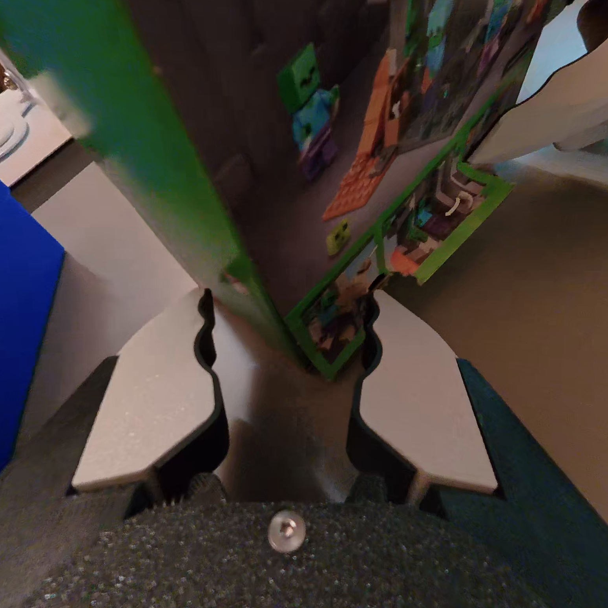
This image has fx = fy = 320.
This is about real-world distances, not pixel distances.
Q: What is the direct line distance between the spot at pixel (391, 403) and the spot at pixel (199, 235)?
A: ~6.9cm.
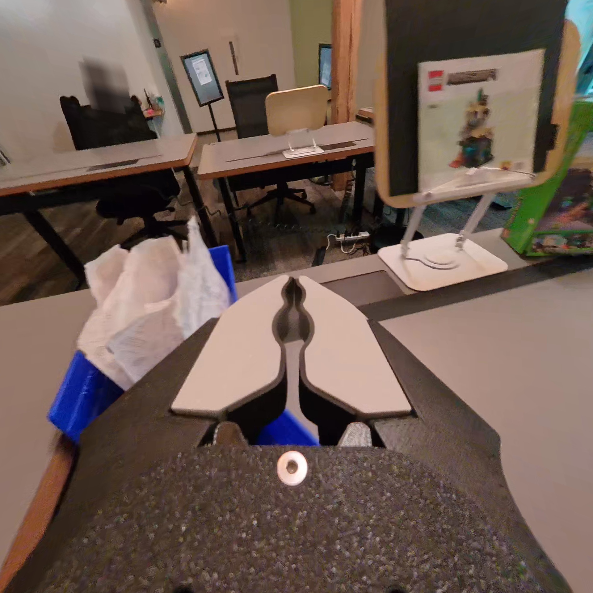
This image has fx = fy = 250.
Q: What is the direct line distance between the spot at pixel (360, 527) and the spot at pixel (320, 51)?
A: ~298.9cm.
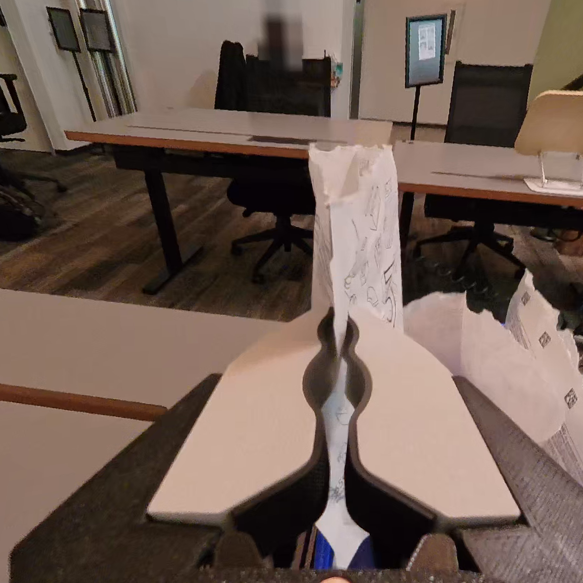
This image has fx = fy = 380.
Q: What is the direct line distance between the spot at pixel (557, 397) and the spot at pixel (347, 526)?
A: ~17.7cm.
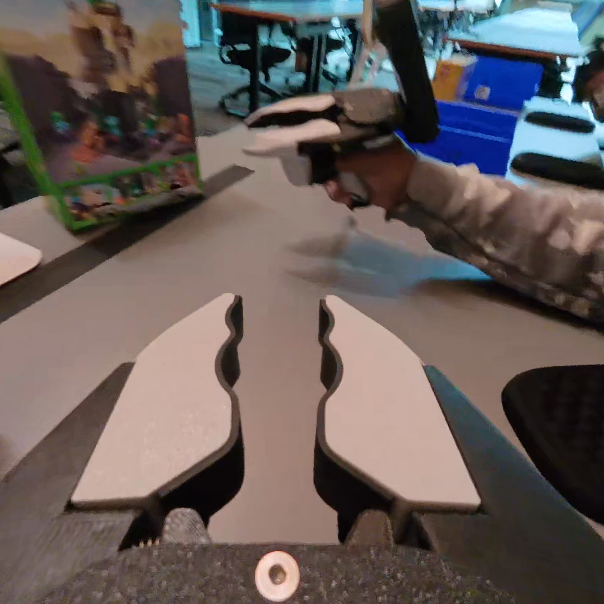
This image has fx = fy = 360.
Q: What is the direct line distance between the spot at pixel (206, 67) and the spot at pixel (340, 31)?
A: ~173.5cm.
